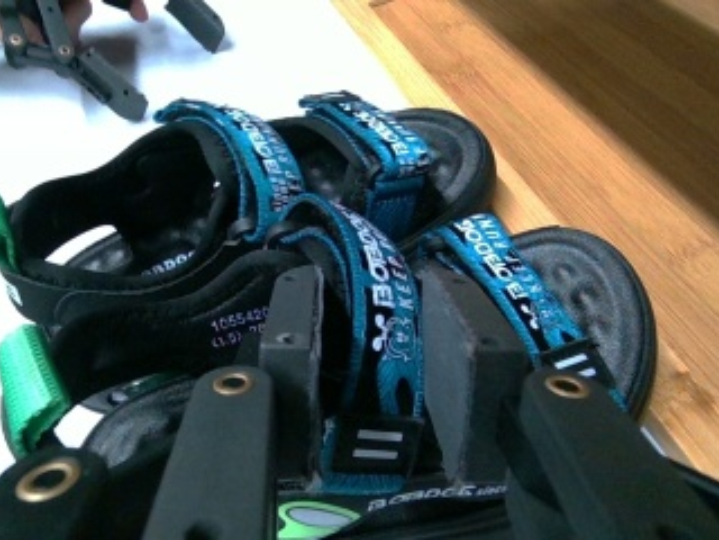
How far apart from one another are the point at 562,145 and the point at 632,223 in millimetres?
51

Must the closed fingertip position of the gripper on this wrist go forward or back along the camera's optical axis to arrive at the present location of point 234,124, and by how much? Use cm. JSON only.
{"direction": "forward", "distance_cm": 3.1}

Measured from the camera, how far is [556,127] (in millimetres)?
241

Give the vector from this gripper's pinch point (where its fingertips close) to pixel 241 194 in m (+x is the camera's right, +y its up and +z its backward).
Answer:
(-0.034, 0.028, -0.024)

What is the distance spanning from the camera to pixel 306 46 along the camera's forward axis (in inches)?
12.34

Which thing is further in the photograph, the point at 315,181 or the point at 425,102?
the point at 425,102

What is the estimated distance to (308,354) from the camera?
7.1 cm

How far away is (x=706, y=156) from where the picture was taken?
0.222m

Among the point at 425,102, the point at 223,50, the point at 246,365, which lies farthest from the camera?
the point at 223,50

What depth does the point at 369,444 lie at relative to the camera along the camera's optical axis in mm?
90

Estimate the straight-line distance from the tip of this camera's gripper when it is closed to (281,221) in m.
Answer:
0.029

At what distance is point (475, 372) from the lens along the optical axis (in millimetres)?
72

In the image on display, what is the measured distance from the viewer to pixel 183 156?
0.560 feet

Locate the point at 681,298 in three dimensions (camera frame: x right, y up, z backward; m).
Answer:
(0.116, -0.010, -0.185)

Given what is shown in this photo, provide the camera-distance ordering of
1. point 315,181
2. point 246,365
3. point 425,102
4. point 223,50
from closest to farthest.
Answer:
point 246,365
point 315,181
point 425,102
point 223,50

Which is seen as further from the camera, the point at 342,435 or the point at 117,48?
the point at 117,48

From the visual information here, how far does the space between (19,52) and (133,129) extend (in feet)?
0.220

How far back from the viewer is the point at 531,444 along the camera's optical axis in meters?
0.064

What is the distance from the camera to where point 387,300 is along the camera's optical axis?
0.097 metres

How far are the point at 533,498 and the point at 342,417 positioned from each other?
0.036m

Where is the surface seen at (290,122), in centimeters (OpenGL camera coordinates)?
(-2.6, 5.6, -18.4)

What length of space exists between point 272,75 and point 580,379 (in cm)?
28.0

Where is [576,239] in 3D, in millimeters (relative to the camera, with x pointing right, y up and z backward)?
(69, 10, -162)

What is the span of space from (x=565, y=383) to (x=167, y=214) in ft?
0.522

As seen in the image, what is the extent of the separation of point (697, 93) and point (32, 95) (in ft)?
1.306

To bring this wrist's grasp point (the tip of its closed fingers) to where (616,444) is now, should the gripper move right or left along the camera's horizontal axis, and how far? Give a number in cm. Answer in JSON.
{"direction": "right", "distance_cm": 2.9}
